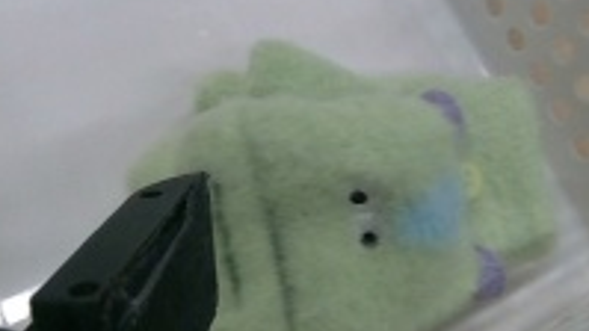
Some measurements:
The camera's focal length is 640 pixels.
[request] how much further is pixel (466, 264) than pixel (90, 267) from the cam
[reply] approximately 8.9 cm
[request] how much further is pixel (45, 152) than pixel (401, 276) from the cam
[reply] approximately 4.6 cm
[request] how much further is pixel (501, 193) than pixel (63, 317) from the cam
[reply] approximately 11.3 cm
